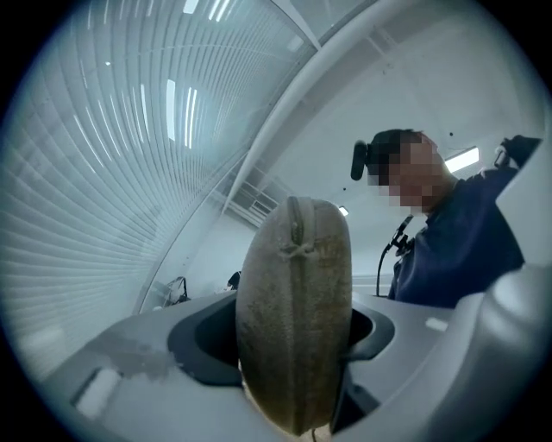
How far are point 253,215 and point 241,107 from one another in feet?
9.671

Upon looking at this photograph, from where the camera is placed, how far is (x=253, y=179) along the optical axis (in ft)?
10.900

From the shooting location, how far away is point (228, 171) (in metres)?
1.222

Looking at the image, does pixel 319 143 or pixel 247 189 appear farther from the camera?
pixel 247 189

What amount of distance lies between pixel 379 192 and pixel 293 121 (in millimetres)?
2170

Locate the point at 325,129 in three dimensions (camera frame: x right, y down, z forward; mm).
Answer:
(738, -1502, 1780)

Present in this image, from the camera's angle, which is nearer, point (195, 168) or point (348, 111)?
point (195, 168)

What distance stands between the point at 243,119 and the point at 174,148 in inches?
22.45

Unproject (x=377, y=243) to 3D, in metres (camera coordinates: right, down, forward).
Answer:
(2.654, 0.604, 3.041)

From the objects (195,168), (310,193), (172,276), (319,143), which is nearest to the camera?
(195,168)

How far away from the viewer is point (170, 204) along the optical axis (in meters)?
0.541

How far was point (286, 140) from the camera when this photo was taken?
7.156 ft

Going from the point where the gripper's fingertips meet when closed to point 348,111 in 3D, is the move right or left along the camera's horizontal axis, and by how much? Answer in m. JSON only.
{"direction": "right", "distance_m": 0.987}

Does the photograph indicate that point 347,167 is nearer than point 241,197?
Yes

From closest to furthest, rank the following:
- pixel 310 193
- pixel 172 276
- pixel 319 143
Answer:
pixel 172 276
pixel 319 143
pixel 310 193

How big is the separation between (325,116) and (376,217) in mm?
2536

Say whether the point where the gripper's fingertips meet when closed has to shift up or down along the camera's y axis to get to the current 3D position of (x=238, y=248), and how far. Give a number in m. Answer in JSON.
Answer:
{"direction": "down", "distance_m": 0.674}

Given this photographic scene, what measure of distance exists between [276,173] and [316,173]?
3.051ft

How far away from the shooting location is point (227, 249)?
3253 millimetres

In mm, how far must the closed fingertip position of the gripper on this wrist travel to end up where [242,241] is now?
3647

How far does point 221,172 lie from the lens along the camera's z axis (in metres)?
1.049

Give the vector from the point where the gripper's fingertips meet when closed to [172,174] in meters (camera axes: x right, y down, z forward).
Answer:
(-0.444, -0.244, 0.311)

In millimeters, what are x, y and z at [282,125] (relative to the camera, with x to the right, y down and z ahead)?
(45, -1692, 1981)

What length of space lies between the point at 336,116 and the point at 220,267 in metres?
3.908

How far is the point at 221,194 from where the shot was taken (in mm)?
1675

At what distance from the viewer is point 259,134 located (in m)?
1.201

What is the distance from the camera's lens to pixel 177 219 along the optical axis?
28.22 inches
